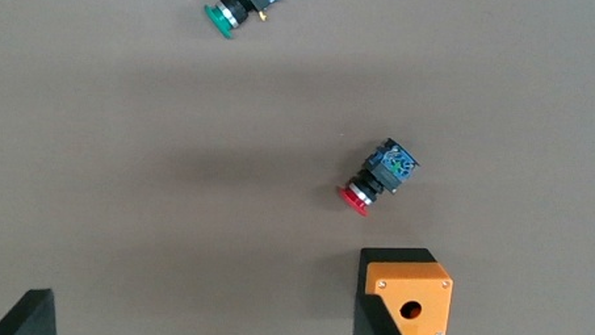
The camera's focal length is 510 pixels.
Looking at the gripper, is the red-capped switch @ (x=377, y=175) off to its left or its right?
right

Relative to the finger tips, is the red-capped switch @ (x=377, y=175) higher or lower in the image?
higher

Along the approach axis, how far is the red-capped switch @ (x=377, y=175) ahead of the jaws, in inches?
13.4

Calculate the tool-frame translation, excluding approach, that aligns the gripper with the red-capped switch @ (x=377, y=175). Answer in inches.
5.9 right; 1.4 down

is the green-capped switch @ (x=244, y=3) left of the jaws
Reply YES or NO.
NO

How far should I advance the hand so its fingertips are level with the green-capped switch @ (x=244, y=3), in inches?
12.8

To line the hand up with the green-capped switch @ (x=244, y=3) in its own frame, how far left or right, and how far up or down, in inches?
0.6 right; 5.1 up

